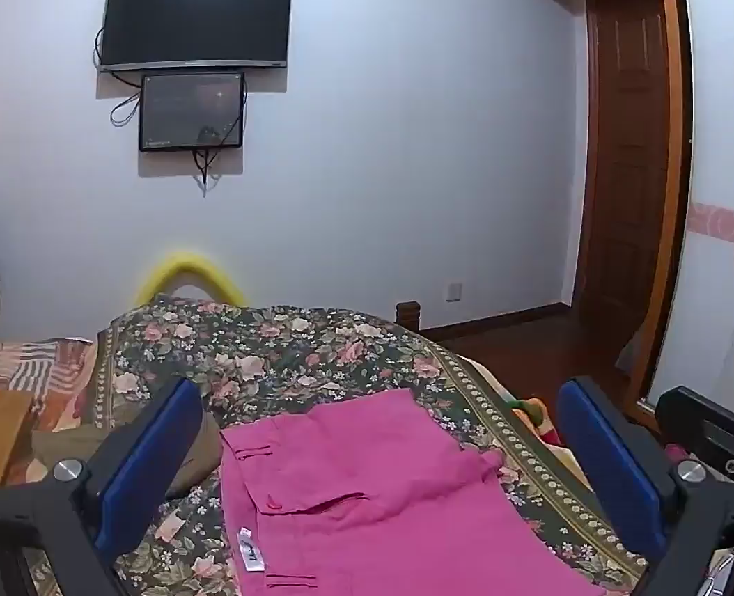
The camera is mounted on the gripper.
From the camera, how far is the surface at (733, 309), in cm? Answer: 99 centimeters
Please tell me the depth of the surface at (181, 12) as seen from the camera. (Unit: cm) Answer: 119 centimeters
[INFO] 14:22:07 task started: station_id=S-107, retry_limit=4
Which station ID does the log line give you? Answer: Station S-107
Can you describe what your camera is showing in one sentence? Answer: A pink garment lies on a flower-patterned cover in a room with screens mounted on a pale wall and a brown wooden door to the right.
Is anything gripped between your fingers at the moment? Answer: No, my gripper is open and nothing is held between its fingers.
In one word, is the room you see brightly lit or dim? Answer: Dim
